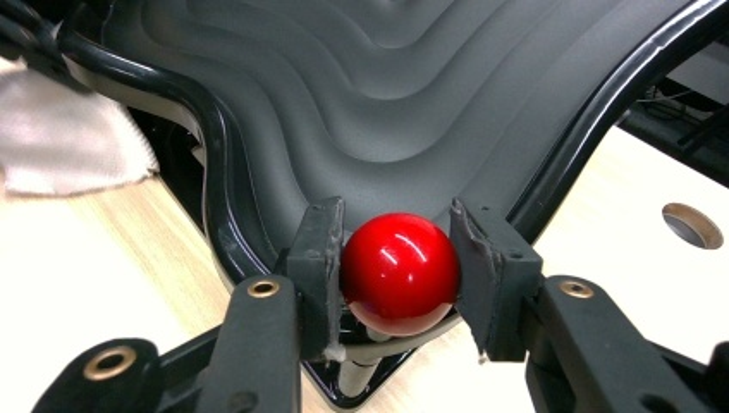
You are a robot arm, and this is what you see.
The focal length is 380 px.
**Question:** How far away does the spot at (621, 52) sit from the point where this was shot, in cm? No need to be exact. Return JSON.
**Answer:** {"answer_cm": 14}

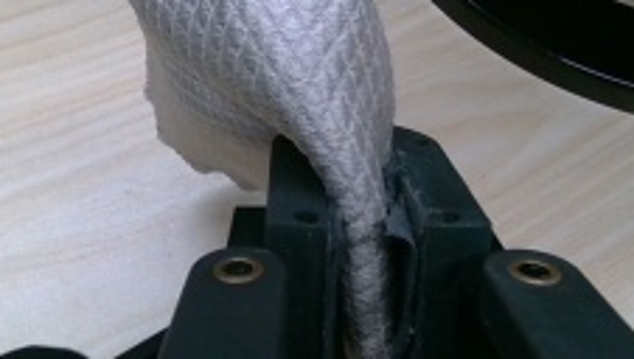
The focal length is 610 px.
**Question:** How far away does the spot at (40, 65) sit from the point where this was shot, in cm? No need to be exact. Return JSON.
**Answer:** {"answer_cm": 23}

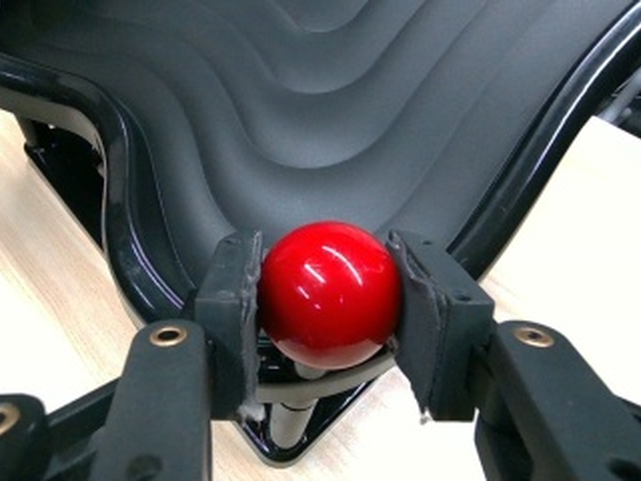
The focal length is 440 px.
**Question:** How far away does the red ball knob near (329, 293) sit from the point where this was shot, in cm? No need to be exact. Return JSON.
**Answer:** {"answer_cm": 8}

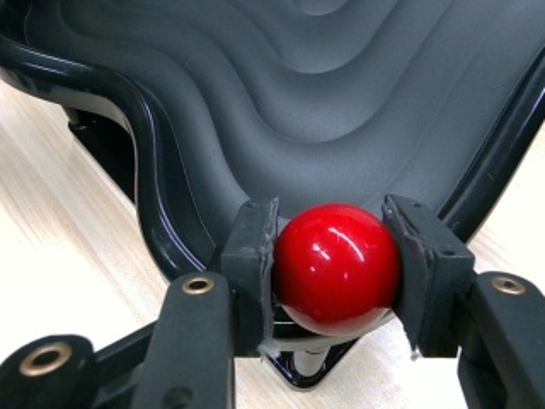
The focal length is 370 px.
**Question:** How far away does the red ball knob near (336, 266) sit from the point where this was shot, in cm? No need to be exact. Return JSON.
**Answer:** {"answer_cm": 8}

